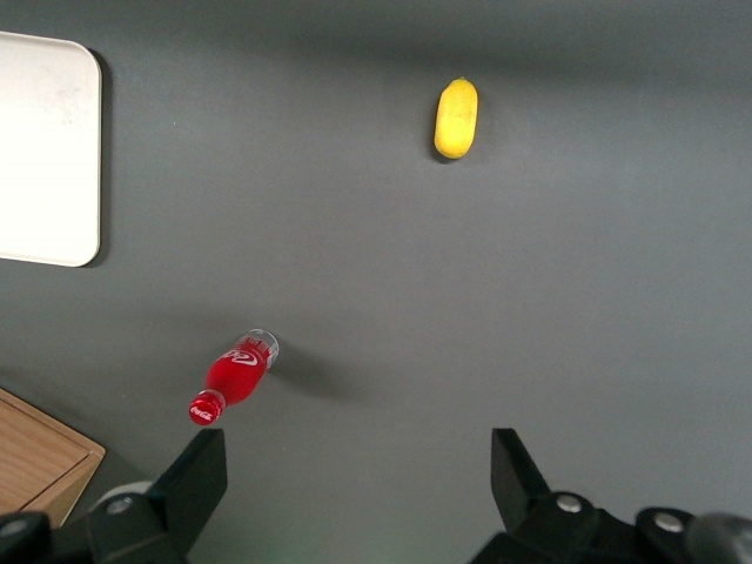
Question: width of the yellow lemon?
Answer: 0.046 metres

Question: How much length does the yellow lemon have?
Answer: 0.092 metres

Question: how far the yellow lemon seen at (458, 116) from the red bottle seen at (232, 375)
Answer: 0.375 metres

